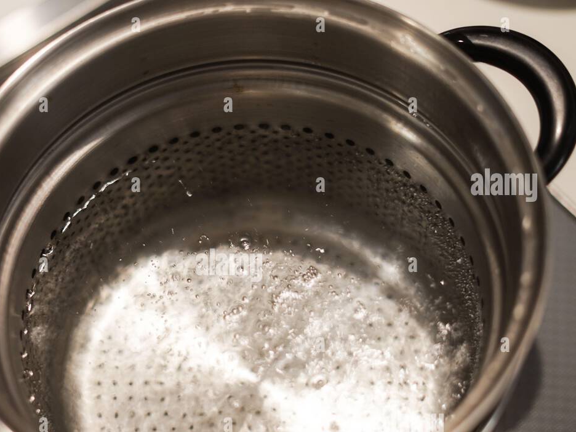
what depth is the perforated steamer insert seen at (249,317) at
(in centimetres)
50.4 centimeters.
